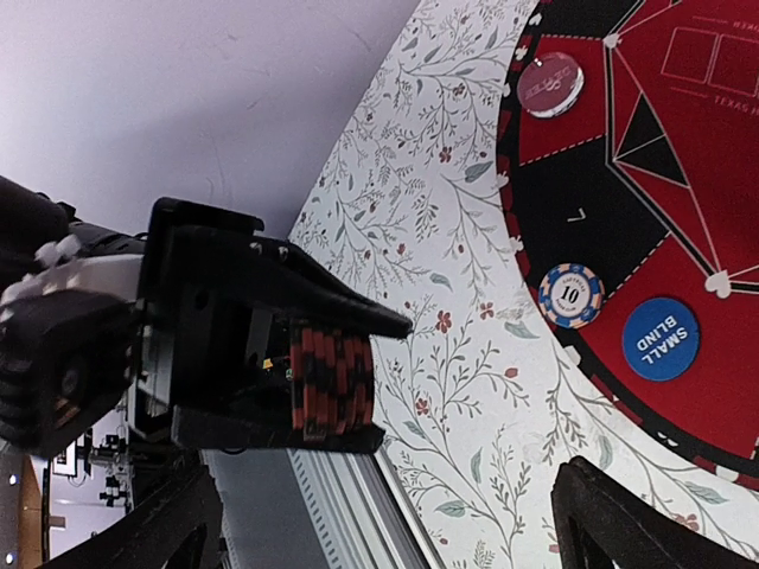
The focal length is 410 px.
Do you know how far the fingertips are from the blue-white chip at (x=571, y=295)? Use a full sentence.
Measured from the fingertips, the blue-white chip at (x=571, y=295) is 18.9 cm away.
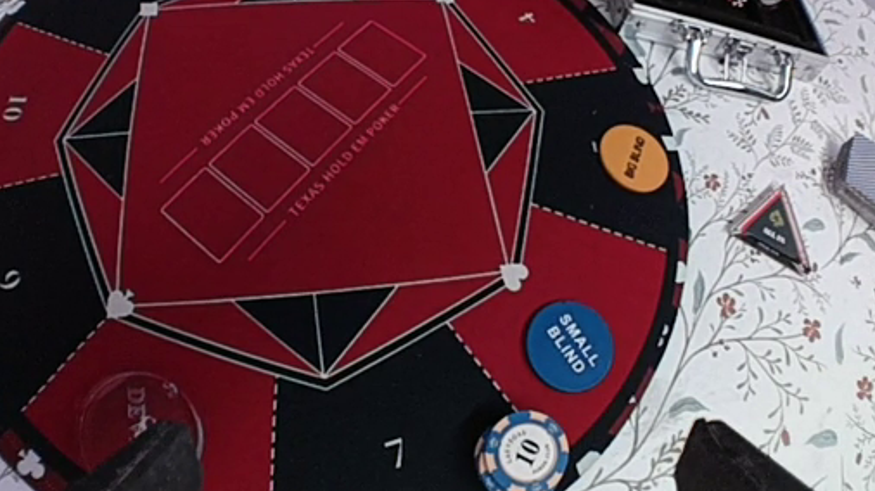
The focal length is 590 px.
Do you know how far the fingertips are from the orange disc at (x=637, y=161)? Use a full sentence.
Measured from the fingertips, the orange disc at (x=637, y=161) is 30.0 cm away.
